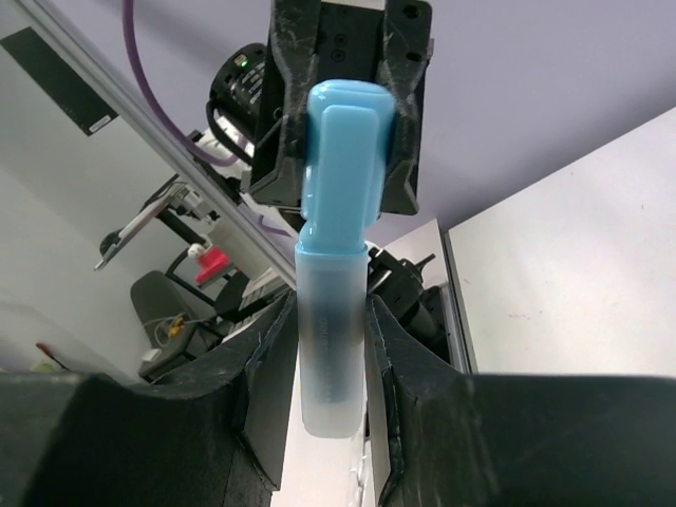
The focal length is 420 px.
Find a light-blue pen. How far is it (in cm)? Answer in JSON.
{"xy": [351, 113], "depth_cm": 11.6}
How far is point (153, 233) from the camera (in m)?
2.579
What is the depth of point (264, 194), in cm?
17.0
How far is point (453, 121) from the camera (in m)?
0.690
